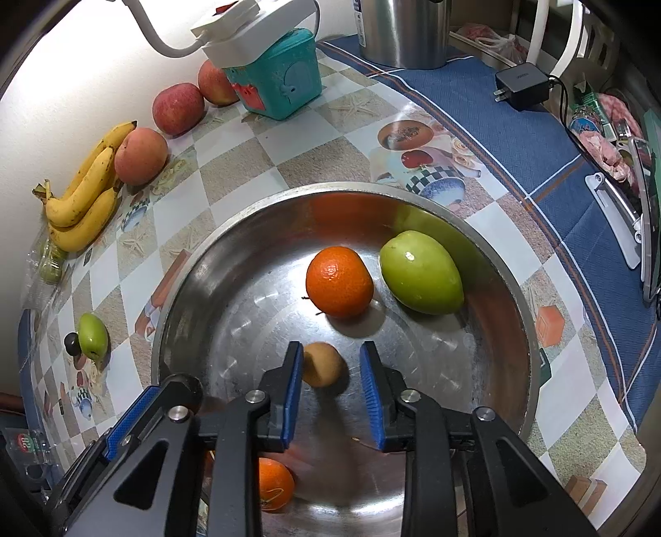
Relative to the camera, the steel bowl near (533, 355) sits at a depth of 9.9 centimetres.
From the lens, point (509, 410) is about 10.2 centimetres away.
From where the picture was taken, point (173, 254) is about 19.3 centimetres away.
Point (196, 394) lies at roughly 12.2 centimetres from the camera.
